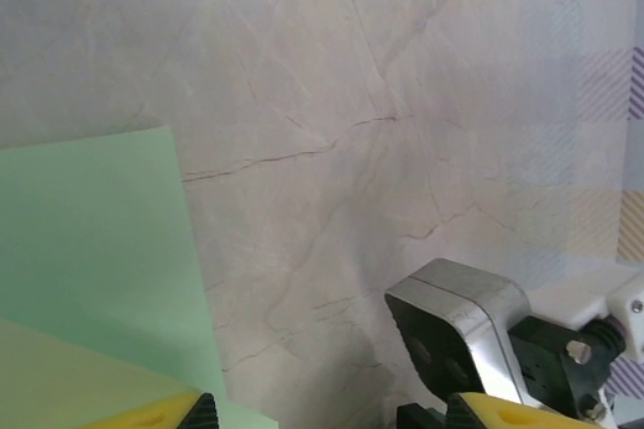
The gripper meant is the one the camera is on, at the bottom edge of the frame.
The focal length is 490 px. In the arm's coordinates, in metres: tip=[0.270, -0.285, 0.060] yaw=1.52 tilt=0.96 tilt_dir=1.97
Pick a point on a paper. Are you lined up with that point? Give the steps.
Paper: at (66, 239)
Where the gripper would land if it went straight down: (192, 369)
Offset right in the image ≈ -0.028 m
Offset up in the image ≈ 0.035 m
Image right, in the arm's axes = (cos(yaw), sin(yaw)) = (cos(1.52), sin(1.52)) = (0.051, 0.999)
Image up, in the arm's axes = (-sin(yaw), cos(yaw)) = (-0.999, 0.051)
Move = offset right · image right + offset up · image up = -0.028 · (0.051, 0.999) + 0.035 · (-0.999, 0.051) = (-0.036, -0.026) m
Target = tip + move = (0.270, -0.285) + (-0.036, -0.026) = (0.234, -0.311) m
Distance to move = √((-0.036)² + (-0.026)²) = 0.044 m
Lined up (within 0.02 m)? 0.044 ≥ 0.02, so no
